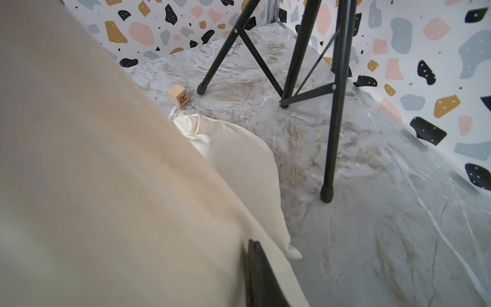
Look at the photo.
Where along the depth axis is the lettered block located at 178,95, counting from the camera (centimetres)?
Estimated at 35.3 cm.
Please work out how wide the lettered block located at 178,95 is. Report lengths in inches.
Maybe 1.6 in.
